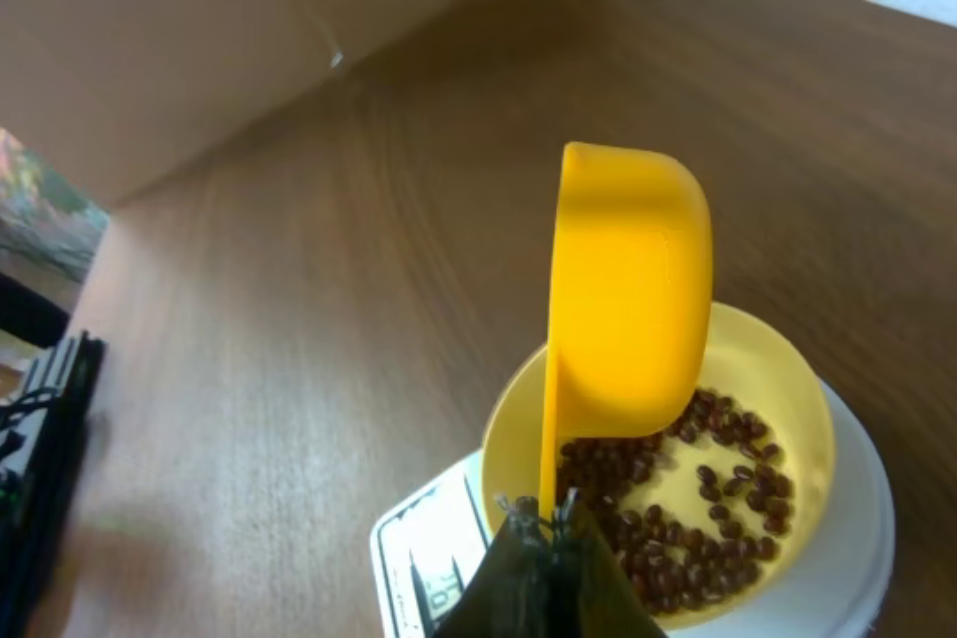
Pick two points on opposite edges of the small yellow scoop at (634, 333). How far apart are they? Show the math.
True size ≈ 2.9 cm
Edges: (550, 328), (704, 338)
Size in pixels = sqrt((704 - 550)^2 + (338 - 328)^2) = 154 px
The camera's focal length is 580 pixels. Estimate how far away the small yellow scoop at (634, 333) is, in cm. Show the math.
Distance from the camera = focal length * true size / size in pixels = 580 * 2.9 / 154 = 10.9 cm
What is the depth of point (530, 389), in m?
0.233
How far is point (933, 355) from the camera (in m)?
0.264
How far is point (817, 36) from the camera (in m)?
0.457
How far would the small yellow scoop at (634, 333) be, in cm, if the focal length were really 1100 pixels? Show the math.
Distance from the camera = focal length * true size / size in pixels = 1100 * 2.9 / 154 = 20.7 cm
